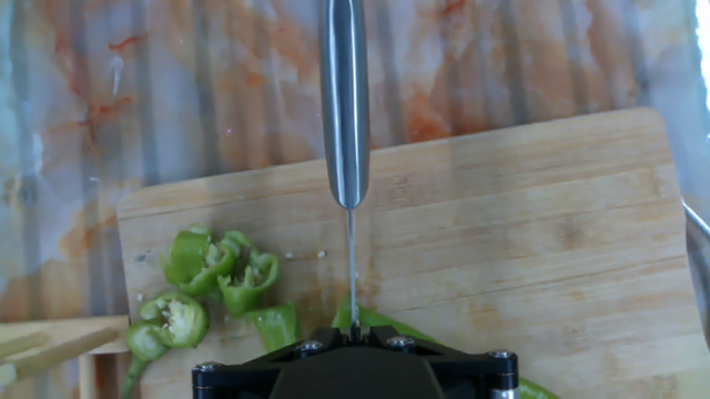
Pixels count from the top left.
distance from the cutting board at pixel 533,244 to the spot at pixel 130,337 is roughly 0.24 meters
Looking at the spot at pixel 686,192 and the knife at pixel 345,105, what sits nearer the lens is the knife at pixel 345,105.
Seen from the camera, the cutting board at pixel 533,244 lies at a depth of 0.30 meters.
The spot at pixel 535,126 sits 0.31 meters from the camera.
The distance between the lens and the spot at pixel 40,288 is 0.32 meters.
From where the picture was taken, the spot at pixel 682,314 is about 0.30 meters away.
